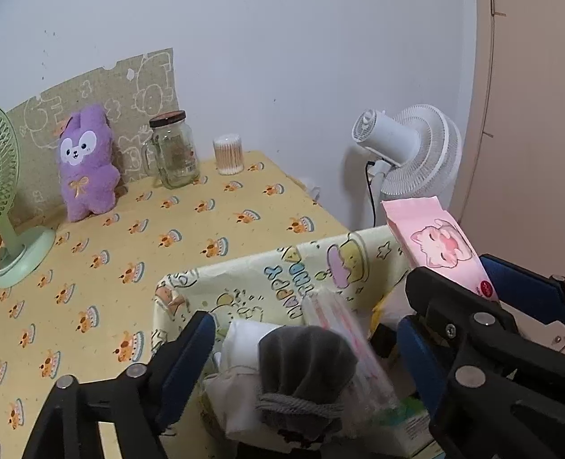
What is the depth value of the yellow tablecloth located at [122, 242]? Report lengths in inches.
It's about 14.8 in away.
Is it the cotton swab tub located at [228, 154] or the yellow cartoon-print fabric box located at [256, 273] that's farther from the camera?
The cotton swab tub, I'd say.
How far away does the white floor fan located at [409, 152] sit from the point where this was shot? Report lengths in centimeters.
Approximately 61.4 cm.
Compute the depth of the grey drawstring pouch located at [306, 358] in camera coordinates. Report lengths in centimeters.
It's roughly 11.7 cm from the lens.
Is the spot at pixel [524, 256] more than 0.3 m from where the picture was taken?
Yep
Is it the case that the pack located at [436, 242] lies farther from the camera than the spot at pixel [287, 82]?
Nope
